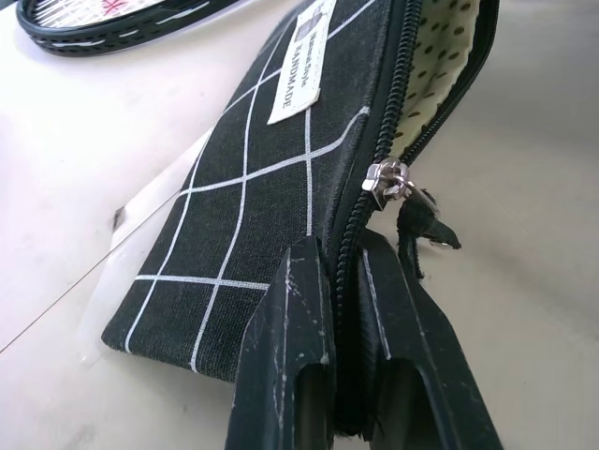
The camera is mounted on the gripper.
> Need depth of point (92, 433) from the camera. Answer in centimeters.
Approx. 13.3 centimeters.
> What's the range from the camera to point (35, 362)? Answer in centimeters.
Approx. 15.6 centimeters.
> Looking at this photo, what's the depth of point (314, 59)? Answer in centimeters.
Approx. 13.9 centimeters.
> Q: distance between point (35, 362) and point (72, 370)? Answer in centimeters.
Approx. 2.1 centimeters.
